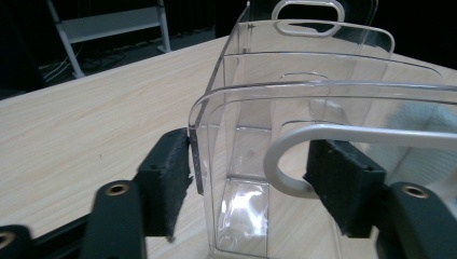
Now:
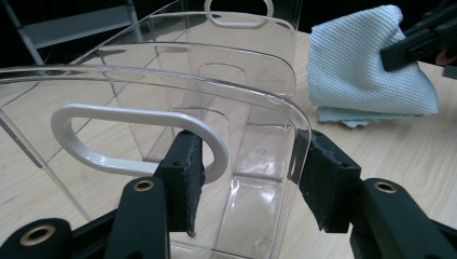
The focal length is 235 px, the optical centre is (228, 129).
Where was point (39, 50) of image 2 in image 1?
[72, 44]
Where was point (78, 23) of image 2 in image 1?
[111, 21]
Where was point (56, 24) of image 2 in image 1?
[91, 21]
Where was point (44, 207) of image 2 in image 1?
hidden
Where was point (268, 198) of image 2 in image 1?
hidden
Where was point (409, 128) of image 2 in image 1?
out of view
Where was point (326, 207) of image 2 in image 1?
on the gripper
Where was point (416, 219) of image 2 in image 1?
on the gripper
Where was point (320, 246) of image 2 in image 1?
out of view
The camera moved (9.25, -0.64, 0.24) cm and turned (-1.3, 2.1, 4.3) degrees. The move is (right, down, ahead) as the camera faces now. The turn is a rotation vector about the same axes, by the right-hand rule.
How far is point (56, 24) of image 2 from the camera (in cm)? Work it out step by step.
In image 1: (91, 21)
Lens distortion: small
Corrected for the turn = (91, 21) rotated by (1.3, -2.1, -4.3) degrees = (69, 23)
Parallax in x = 69 − 56 = 13 px
Pixels from centre = 69 − 228 = -159 px
Depth = (focal length × move right − pixels from centre × move ahead) ÷ parallax = (235 × 9.25 − (-159) × 0.24) ÷ 13 = (2173.75 − (-38.16)) ÷ 13 = 2211.91 ÷ 13 = 170.1 cm
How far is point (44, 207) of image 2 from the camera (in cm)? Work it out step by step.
In image 1: hidden, so can't triangulate
Depth by eye ≈ 21.3 cm
